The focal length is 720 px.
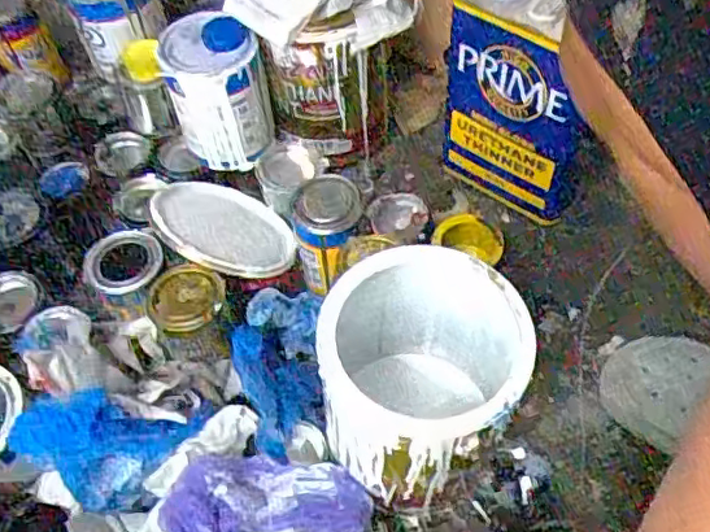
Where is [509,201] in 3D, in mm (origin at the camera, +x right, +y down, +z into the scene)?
(181, -75, 848)

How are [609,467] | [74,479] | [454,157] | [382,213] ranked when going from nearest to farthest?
[74,479] < [609,467] < [382,213] < [454,157]

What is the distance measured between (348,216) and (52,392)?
31.6 cm

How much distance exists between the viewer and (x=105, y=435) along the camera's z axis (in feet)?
1.92

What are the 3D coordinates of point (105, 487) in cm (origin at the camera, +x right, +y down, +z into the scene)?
(-21.0, 18.7, 60.4)

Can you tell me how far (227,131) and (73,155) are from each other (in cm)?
20.2

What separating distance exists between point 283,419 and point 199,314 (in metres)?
0.13

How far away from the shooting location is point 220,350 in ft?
2.21

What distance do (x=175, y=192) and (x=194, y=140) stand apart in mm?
85

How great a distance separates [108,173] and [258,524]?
440mm

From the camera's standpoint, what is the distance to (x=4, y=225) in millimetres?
767

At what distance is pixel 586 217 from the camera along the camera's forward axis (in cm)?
80.7

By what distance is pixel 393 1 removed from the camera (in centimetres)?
74.7

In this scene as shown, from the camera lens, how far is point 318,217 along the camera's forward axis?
0.70m

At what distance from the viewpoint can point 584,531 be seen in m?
0.65

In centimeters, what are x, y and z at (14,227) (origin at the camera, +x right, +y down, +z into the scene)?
(-36.1, -4.1, 76.6)

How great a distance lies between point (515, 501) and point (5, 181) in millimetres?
624

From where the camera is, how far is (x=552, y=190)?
0.80 m

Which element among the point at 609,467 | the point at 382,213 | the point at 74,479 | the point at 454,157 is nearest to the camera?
the point at 74,479

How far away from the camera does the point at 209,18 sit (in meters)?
0.76

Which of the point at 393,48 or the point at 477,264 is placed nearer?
the point at 477,264

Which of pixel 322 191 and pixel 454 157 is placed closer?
pixel 322 191

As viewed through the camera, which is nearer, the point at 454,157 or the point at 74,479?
the point at 74,479
